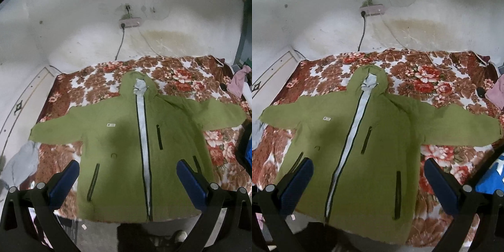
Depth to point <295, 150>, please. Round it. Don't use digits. Sixty-three centimetres.
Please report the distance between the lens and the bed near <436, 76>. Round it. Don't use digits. Eighty-five centimetres.
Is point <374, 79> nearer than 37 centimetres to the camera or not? No.
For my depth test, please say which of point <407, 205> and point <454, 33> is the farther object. Point <454, 33>.
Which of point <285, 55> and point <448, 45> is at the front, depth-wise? Point <448, 45>.
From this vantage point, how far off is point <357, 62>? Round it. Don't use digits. One hundred four centimetres.
